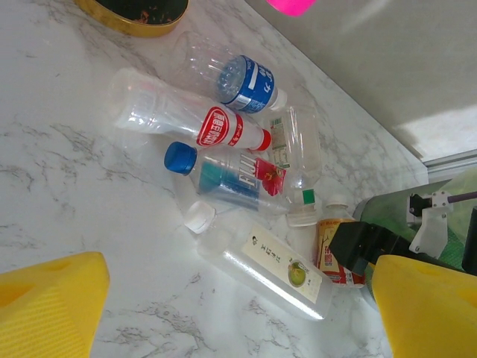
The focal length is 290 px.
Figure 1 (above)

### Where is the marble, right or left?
Left.

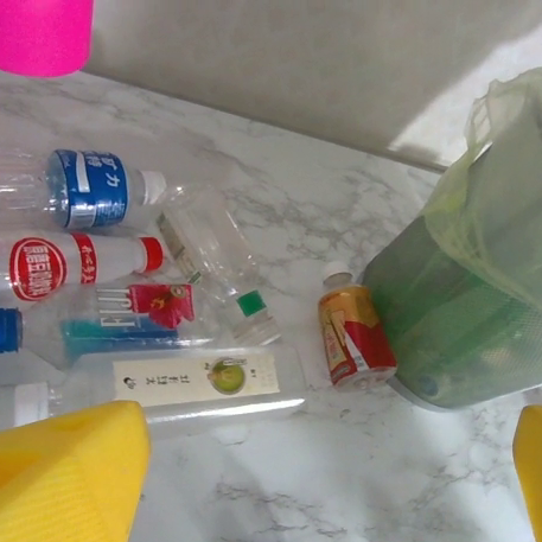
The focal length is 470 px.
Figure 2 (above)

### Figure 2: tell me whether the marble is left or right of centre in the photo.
Right.

